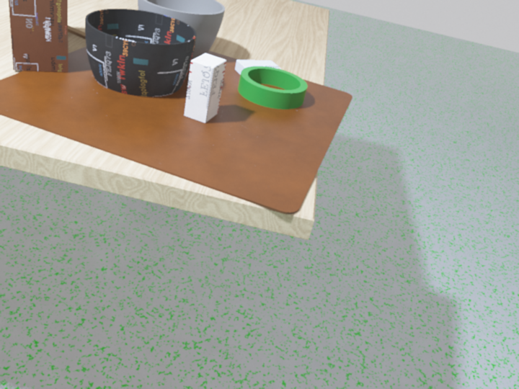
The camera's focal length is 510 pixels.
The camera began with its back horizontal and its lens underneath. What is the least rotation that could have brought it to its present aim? about 58°
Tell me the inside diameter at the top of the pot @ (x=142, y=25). about 13 cm
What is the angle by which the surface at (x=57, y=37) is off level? about 90°
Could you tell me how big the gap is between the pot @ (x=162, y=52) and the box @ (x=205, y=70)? about 3 cm
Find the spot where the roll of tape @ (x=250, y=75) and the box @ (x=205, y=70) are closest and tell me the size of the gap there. about 7 cm
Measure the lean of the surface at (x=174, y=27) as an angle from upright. about 1°
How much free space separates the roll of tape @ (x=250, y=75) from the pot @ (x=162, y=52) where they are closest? about 7 cm
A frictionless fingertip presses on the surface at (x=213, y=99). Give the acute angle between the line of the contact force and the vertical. about 90°
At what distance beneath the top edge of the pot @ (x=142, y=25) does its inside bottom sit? about 6 cm
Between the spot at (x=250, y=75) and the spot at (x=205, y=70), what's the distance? about 16 cm
